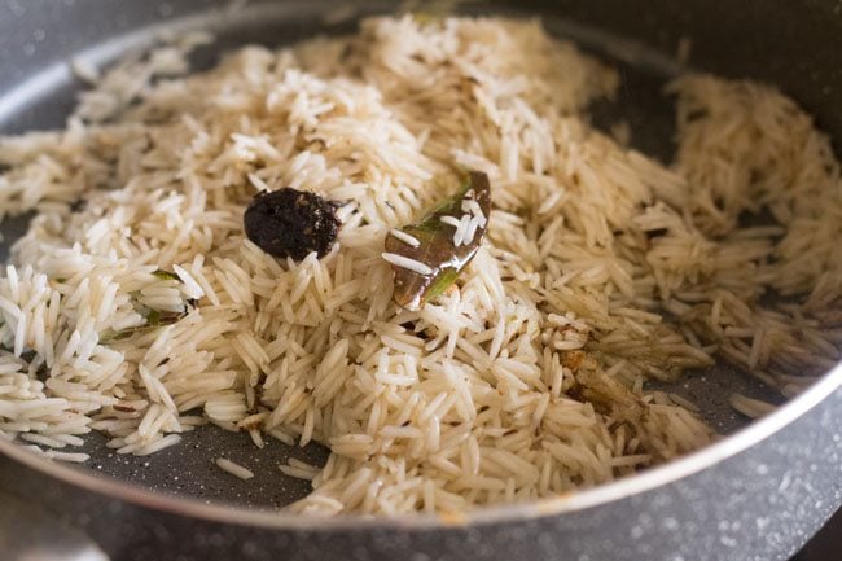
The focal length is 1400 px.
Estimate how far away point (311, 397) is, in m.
0.246
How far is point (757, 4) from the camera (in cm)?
30.3
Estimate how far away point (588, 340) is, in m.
0.253
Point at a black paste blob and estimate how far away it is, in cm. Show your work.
Location: (292, 223)
Opposite edges: (244, 218), (338, 228)
Apparent size = √((338 - 244)² + (228 - 218)²) = 95 px
Physical size ≈ 1.7 cm
Depth = focal length × physical size / apparent size = 1400 × 1.7 / 95 = 25.1 cm
